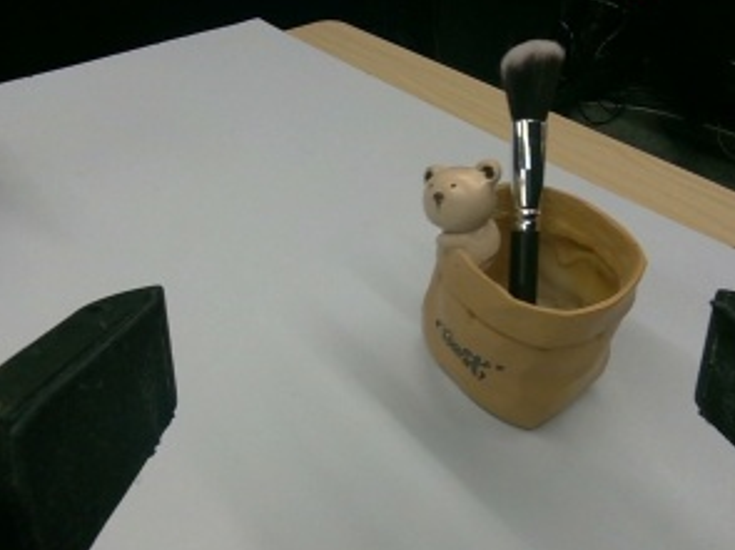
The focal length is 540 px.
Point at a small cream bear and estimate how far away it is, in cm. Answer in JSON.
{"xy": [459, 202], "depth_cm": 19.5}
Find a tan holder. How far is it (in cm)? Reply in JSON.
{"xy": [521, 354], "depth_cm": 20.1}
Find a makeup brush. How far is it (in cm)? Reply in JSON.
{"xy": [534, 58], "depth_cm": 21.4}
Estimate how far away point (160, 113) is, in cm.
45.1
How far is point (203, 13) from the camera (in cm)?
107.7
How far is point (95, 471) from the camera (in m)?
0.07
